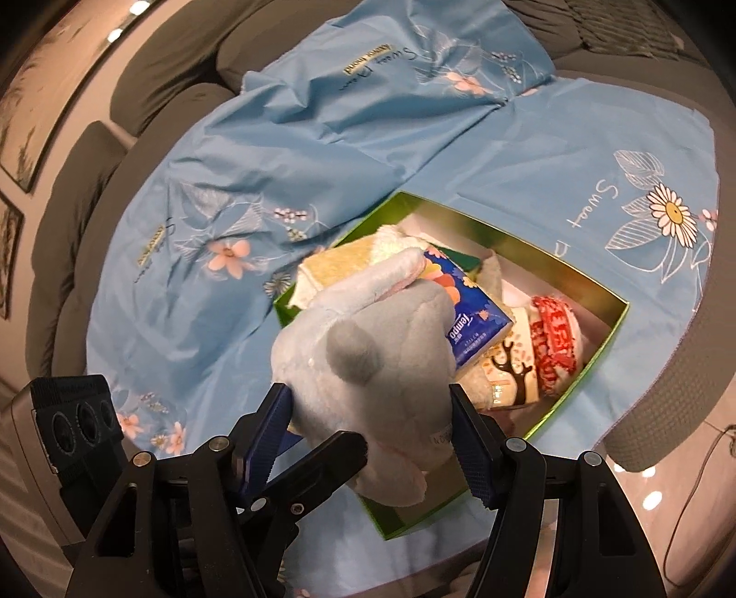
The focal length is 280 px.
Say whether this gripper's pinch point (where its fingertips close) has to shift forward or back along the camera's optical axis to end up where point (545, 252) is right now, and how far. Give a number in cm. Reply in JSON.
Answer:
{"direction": "forward", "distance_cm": 3.9}

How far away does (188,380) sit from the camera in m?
0.554

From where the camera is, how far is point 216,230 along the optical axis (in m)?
0.419

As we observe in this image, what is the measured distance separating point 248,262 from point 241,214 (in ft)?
0.277

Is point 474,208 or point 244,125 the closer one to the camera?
point 474,208

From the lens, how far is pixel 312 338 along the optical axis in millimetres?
112

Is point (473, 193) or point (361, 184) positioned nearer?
point (473, 193)

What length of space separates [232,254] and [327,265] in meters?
0.277

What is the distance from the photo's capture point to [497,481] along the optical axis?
2.50 inches

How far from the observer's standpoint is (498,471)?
0.215ft

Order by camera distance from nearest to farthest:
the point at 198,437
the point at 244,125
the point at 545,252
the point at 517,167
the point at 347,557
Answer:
the point at 545,252
the point at 347,557
the point at 517,167
the point at 244,125
the point at 198,437

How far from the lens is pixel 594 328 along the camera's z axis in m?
0.166

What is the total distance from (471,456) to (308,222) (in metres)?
0.443

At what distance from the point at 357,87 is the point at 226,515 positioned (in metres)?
0.534

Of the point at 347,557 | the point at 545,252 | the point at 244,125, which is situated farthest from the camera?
the point at 244,125

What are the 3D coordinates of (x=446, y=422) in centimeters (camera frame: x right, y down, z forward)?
(3.3, 4.4, 10.6)

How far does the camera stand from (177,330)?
491 millimetres

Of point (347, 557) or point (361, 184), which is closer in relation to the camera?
point (347, 557)

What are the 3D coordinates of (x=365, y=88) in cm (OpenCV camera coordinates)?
(0.0, -38.0, 36.6)

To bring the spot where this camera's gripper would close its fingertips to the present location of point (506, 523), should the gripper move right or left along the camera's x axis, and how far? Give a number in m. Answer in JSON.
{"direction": "right", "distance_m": 0.030}

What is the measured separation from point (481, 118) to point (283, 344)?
565mm

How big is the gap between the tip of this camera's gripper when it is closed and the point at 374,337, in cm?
3.7

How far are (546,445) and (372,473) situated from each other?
0.149 m

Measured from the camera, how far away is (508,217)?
28.0 centimetres

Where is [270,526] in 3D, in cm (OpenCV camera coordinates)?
(-3.1, 7.0, 7.0)

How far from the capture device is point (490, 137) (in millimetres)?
377

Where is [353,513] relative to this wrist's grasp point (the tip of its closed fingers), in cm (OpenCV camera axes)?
(-1.3, 15.1, 9.0)
